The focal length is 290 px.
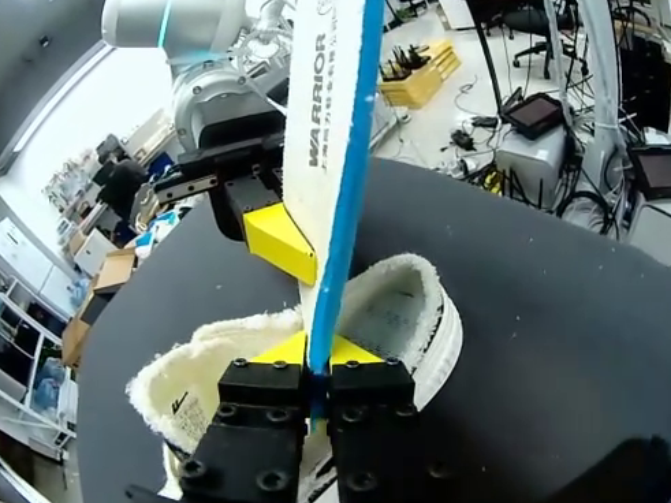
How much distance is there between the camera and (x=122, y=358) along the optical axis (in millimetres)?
344

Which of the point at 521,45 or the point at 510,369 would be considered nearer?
the point at 510,369

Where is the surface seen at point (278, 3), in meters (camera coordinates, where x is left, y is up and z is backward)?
(0.240, 1.104, -0.918)

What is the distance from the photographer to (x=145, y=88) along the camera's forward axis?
3102 mm

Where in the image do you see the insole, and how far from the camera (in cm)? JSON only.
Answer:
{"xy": [331, 88], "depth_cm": 8.1}

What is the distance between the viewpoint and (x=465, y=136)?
1.391 metres

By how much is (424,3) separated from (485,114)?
550.9cm

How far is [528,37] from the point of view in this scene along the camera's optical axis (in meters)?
1.866

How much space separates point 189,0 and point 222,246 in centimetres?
32.1

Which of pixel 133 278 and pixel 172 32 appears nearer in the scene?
pixel 172 32

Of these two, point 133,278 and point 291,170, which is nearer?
point 291,170

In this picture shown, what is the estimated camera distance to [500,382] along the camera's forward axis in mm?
137

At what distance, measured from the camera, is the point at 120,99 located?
116.62 inches

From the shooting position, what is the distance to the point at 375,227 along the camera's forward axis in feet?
0.876

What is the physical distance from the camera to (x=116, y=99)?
9.591 feet

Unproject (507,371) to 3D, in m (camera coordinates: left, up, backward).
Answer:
(-0.102, -0.072, -0.138)

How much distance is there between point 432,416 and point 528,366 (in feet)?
0.208

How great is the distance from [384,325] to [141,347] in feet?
1.177
